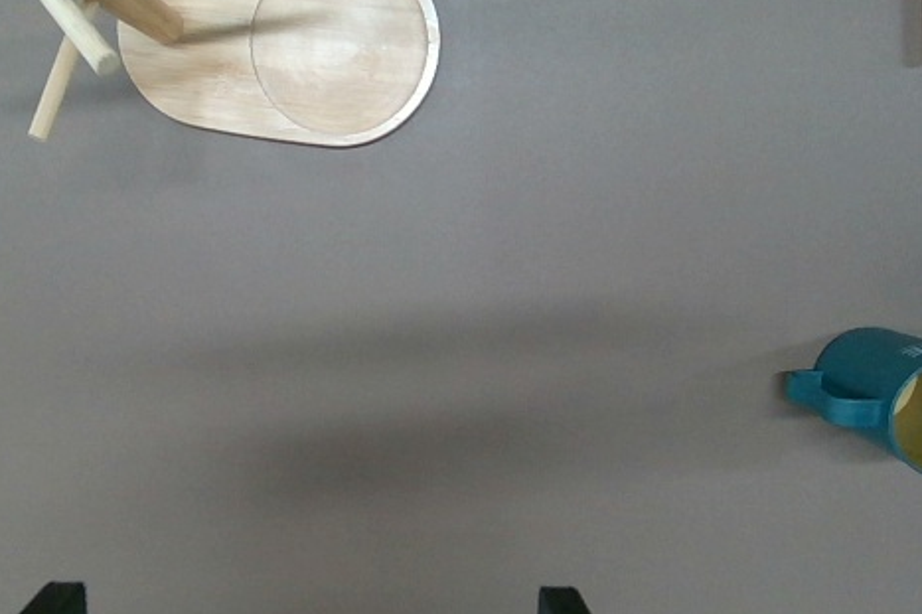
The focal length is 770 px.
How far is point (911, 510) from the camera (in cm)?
56.6
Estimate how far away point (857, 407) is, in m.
0.47
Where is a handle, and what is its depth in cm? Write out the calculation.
Position in the image: (845, 411)
Edge pixels: (787, 378), (879, 423)
Apparent size = sqrt((879 - 787)**2 + (423 - 378)**2) = 102 px
True size ~ 6.7 cm
Depth = focal length * true size / apparent size = 770 * 6.7 / 102 = 50.6 cm
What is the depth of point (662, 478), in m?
0.57
